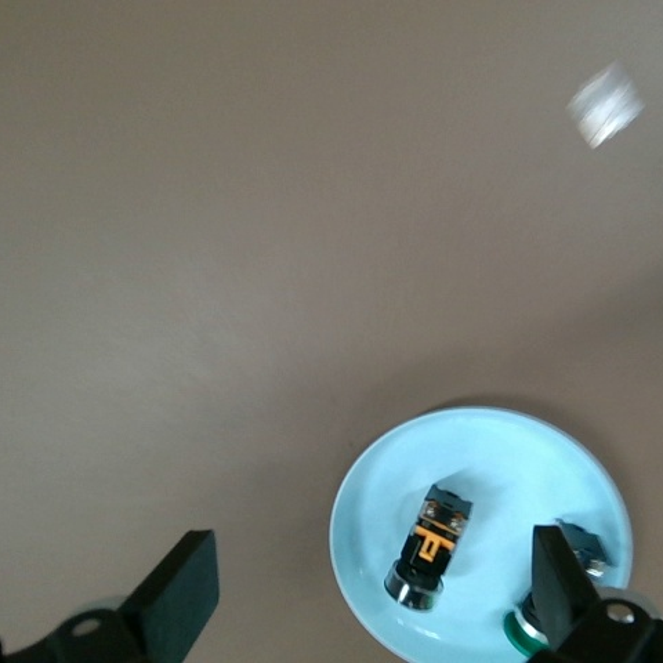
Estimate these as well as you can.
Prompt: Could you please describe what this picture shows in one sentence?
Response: Two dark gripper fingers are above a plain brownish-grey surface with a light blue plate holding small black switch-like parts, and a small shiny, pale square lies apart from the plate.

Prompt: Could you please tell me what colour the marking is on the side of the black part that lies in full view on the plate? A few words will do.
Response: Orange or yellow-orange

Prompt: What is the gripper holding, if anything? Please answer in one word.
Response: Nothing

Prompt: how much further forward from the gripper tips to the plate seen at (491,448)
[centimeters] Just the number.
Response: 17.8

